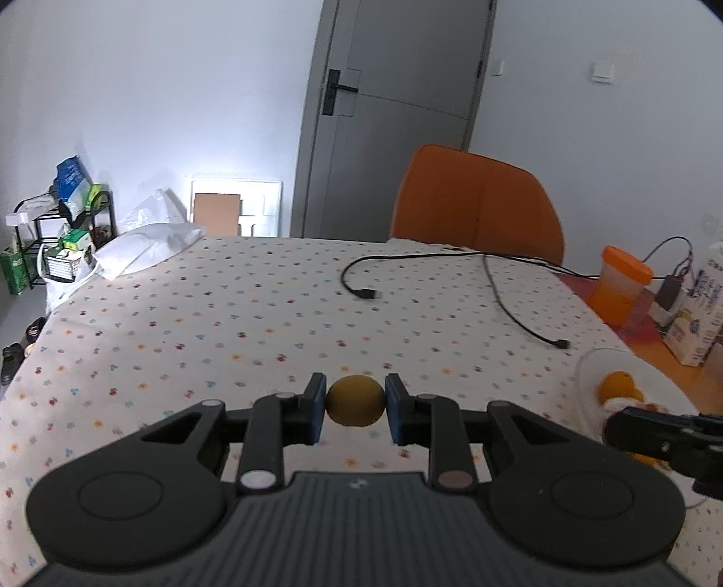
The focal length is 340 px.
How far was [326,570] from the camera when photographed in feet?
0.124

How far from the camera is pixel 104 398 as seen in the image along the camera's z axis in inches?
7.57

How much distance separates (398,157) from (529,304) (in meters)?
1.401

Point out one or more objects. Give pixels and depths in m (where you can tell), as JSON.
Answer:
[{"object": "dotted tablecloth", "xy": [253, 316], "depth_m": 0.315}, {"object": "small yellow-brown round fruit", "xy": [355, 401], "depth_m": 0.131}, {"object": "black cable", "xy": [452, 255]}, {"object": "orange chair", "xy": [475, 212], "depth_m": 0.765}, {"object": "white bag", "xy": [145, 249], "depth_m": 0.339}]

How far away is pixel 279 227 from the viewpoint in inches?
66.73

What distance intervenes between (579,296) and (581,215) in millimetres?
686

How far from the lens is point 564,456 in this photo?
6.0 cm

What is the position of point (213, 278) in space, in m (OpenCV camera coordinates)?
(-0.165, -0.027, 0.361)

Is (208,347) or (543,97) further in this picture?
(543,97)

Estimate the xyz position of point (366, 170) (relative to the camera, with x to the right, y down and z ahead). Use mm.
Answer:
(42, -671, 1627)

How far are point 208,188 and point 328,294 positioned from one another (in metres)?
1.443

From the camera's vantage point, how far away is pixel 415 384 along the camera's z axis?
0.890 feet

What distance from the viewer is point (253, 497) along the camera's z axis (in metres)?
0.053

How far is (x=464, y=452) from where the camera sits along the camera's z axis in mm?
70

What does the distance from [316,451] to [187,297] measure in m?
0.217

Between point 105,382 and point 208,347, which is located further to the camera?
point 208,347

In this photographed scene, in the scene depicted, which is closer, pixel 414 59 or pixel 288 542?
pixel 288 542

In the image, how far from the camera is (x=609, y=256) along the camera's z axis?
0.422 metres
